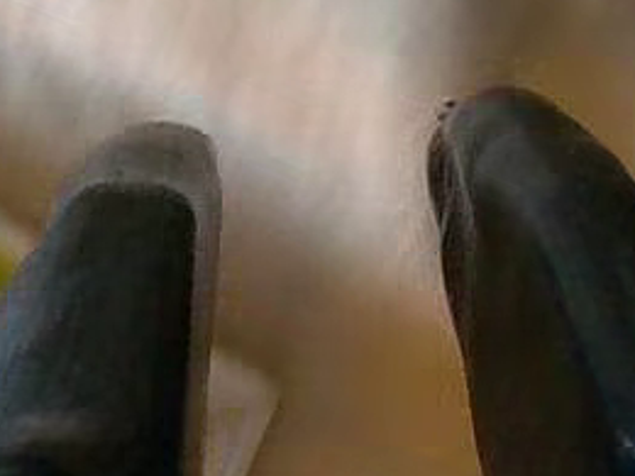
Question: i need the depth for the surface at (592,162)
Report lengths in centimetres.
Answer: 9.0 cm.

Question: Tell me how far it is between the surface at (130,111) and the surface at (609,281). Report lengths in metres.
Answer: I'd say 0.091 m.

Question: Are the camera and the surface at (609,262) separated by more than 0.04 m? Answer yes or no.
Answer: Yes.

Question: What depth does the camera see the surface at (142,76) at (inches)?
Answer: 5.5 in or so.

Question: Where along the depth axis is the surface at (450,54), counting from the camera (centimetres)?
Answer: 11.9 cm or so.

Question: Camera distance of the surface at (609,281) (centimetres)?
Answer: That's 6.5 cm.

